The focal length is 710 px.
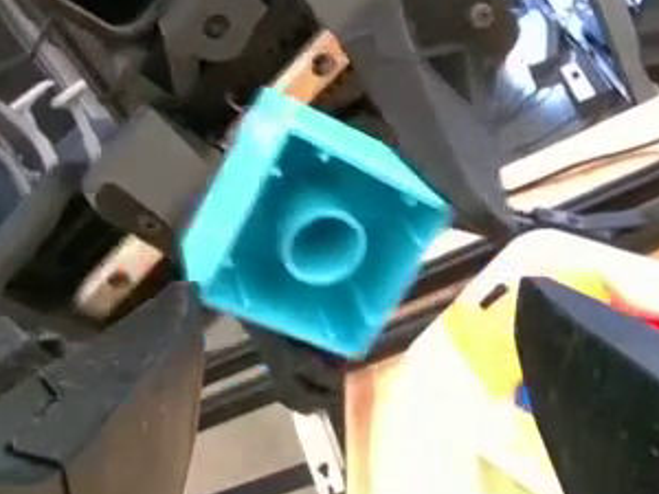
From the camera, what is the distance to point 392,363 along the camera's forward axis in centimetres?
58.7

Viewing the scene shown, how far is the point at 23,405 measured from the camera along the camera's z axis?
6.9 cm

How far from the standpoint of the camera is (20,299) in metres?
0.187

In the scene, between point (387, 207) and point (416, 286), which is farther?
point (416, 286)

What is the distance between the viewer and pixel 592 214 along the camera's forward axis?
1.877 ft

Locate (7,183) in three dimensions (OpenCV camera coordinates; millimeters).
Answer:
(-1315, -261, 2871)

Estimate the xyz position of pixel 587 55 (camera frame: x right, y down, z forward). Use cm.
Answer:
(68.1, -50.5, 187.5)

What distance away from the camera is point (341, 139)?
110 millimetres

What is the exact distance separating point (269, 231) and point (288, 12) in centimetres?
7.6

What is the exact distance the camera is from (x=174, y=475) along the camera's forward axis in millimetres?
86

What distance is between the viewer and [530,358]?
10.7cm

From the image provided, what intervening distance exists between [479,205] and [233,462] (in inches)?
71.09

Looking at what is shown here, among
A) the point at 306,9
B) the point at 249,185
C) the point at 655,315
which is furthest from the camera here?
the point at 655,315

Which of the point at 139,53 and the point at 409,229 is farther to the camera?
the point at 139,53

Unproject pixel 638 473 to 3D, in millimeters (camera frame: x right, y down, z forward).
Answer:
(34, 25, 81)

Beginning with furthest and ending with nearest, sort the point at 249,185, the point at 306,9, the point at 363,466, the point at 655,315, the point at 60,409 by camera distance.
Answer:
the point at 363,466
the point at 655,315
the point at 306,9
the point at 249,185
the point at 60,409

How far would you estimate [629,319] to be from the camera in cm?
9.3

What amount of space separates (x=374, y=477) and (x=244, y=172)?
44.6cm

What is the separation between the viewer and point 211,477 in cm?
182.6

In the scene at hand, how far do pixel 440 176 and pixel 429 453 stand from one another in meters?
0.419

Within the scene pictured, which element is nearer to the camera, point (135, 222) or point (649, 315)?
point (135, 222)

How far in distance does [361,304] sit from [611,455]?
4.9cm

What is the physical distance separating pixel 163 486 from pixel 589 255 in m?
0.411
